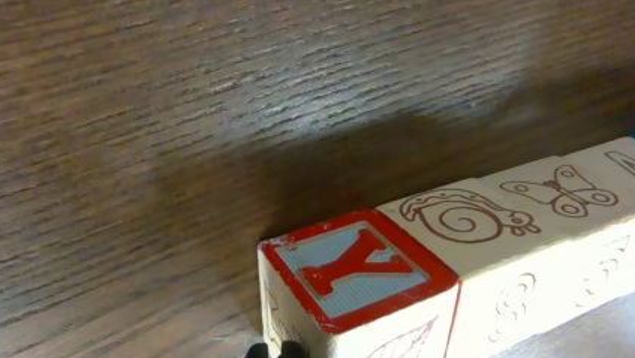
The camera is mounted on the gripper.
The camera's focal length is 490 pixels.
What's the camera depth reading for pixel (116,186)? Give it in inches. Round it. approx. 3 in
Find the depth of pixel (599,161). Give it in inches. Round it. approx. 5 in
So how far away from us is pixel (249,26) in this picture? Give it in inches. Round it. approx. 3 in
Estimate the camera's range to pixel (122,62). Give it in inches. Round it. approx. 3 in
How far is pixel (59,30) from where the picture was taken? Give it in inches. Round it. approx. 3 in
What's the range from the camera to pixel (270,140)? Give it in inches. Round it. approx. 4 in
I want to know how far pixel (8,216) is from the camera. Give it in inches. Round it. approx. 3 in
